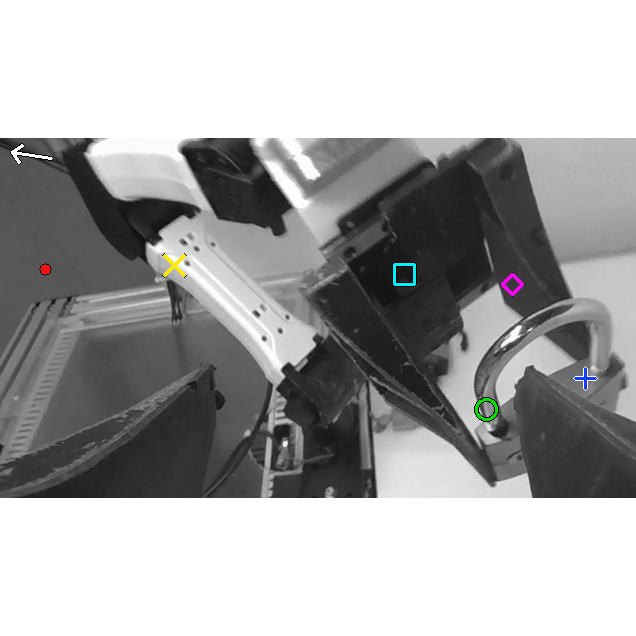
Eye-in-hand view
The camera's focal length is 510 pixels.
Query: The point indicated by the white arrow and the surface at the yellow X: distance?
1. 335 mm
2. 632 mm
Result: 1
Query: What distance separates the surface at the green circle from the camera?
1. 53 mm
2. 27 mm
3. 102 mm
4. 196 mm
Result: 4
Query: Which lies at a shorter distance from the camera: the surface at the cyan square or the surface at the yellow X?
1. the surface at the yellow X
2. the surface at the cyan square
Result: 2
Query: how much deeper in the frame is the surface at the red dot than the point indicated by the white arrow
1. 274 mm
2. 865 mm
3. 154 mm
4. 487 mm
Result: 4
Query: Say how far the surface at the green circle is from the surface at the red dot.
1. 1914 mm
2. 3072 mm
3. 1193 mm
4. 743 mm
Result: 3
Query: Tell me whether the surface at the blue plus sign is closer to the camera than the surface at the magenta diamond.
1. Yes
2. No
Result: 1
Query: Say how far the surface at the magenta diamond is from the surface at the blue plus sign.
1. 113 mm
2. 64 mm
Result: 2
